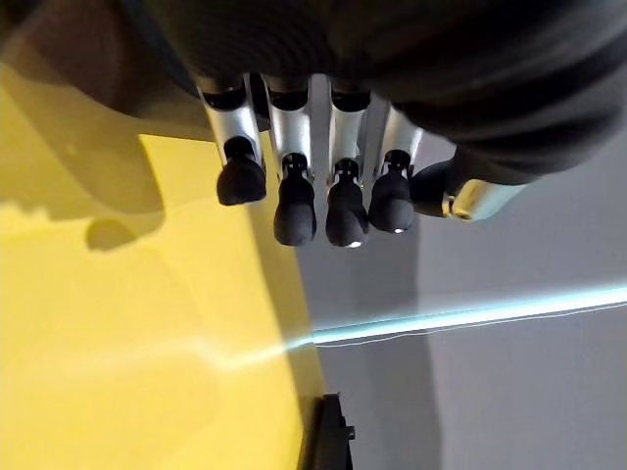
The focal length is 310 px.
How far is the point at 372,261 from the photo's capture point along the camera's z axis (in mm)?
775

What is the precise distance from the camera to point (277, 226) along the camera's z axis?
11.2cm

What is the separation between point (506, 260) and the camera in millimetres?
755

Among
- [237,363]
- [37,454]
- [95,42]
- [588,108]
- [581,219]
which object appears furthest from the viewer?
[581,219]

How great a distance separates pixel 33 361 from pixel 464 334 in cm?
87.2

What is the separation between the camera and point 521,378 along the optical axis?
0.812 meters

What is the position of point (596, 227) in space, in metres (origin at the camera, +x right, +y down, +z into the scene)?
(0.658, -0.061, 0.723)

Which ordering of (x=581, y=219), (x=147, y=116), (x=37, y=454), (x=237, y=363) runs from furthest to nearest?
(x=581, y=219), (x=237, y=363), (x=147, y=116), (x=37, y=454)

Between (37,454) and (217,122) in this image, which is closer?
(37,454)

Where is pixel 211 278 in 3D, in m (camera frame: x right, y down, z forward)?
(-0.062, 0.015, 0.176)

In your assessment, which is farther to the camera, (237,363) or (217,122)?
(237,363)

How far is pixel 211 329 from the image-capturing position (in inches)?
6.61

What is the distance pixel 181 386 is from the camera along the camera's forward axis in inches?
5.32

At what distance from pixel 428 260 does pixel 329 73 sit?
0.759 metres

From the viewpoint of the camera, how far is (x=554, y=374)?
2.631 ft

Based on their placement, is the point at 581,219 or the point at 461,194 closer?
the point at 461,194

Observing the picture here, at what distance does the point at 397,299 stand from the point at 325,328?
0.676 ft

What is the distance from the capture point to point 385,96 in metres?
0.061

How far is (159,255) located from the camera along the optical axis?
132 millimetres

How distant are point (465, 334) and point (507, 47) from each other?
869 mm

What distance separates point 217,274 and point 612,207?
3.020ft

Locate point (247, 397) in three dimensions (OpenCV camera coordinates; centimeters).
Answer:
(-4.7, 9.6, 20.4)

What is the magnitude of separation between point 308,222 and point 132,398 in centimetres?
8.6
